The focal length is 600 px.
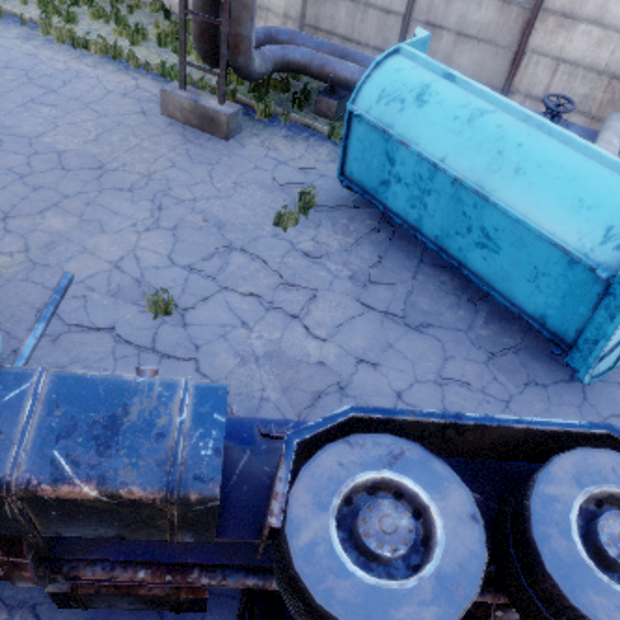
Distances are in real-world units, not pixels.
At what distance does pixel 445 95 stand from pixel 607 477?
22.8 ft

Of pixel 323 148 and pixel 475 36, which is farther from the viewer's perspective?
pixel 475 36

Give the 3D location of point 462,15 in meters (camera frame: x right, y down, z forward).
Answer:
(3.62, -7.00, 14.62)

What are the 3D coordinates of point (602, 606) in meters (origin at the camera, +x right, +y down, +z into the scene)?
(1.73, 1.77, 3.52)

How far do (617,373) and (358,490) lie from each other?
272 inches

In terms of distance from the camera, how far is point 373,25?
15.7 meters

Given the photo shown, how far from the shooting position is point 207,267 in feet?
31.1

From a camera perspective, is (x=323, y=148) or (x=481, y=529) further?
(x=323, y=148)

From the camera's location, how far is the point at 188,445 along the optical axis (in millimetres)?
3463

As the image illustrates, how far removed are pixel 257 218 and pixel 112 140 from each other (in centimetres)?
378

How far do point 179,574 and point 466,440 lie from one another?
94.0 inches

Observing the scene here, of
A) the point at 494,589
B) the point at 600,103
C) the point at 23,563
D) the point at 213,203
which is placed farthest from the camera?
the point at 600,103

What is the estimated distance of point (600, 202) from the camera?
7793 millimetres

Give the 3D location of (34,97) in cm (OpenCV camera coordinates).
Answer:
(-598, -457, 1293)

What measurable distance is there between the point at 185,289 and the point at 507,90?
409 inches

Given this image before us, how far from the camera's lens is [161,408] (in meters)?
3.58

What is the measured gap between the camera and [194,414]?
359 cm

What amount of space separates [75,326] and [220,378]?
7.13 ft

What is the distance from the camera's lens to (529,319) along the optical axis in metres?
8.75

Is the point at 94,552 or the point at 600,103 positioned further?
the point at 600,103

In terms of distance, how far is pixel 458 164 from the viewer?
29.2 ft

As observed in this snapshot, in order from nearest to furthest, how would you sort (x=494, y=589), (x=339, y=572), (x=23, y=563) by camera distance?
(x=339, y=572)
(x=23, y=563)
(x=494, y=589)

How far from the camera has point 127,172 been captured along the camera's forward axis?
11.3 metres
